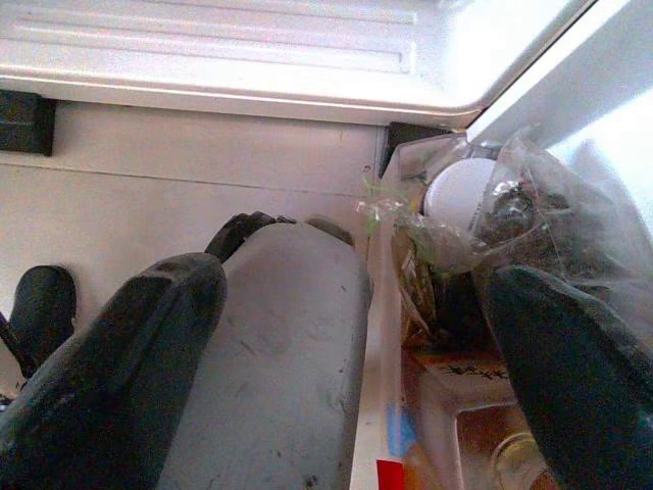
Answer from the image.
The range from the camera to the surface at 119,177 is 56.5 cm.
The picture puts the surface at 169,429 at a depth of 7.3 cm.
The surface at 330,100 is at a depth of 48.3 cm.
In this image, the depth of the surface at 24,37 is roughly 45.8 cm.
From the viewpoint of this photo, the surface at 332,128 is 53.5 cm away.
